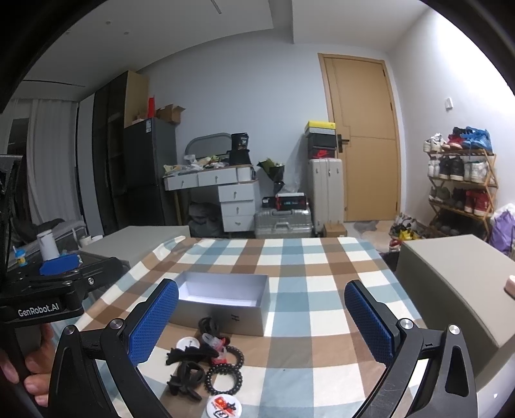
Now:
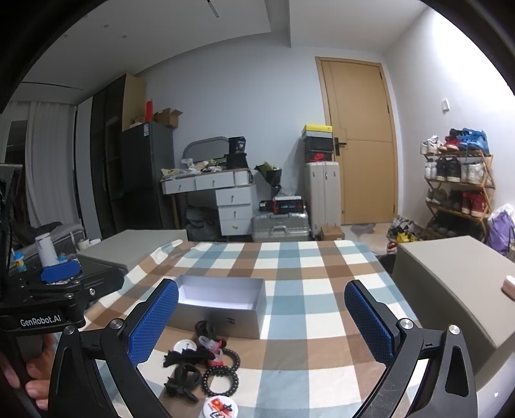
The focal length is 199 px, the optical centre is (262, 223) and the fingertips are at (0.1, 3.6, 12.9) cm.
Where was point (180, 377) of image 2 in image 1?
[183, 375]
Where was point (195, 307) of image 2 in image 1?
[198, 303]
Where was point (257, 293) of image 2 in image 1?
[261, 290]
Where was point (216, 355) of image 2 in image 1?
[220, 353]
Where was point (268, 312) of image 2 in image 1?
[272, 309]
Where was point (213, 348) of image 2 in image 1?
[216, 345]
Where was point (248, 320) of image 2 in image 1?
[252, 317]
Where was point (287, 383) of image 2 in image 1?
[291, 381]
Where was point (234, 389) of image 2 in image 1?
[237, 387]
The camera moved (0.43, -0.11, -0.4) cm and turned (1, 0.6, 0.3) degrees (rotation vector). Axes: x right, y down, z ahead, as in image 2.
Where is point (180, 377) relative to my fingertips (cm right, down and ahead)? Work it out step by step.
In image 1: (183, 375)
Lens distortion: too large to triangulate
Depth: about 19.0 cm
Right of the camera: about -11.1 cm
Down from the camera: about 20.7 cm
Offset = (right, down, depth) - fingertips = (-11.1, 20.7, 19.0) - (0.1, 3.6, 12.9) = (-11.2, 17.1, 6.1) cm
Between the fingers? no
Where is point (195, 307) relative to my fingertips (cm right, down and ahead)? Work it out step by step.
In image 1: (198, 303)
Lens distortion: too large to triangulate
Depth: about 28.1 cm
Right of the camera: about -10.6 cm
Down from the camera: about 13.2 cm
Offset = (right, down, depth) - fingertips = (-10.6, 13.2, 28.1) - (0.1, 3.6, 12.9) = (-10.7, 9.6, 15.2) cm
Between the fingers? no
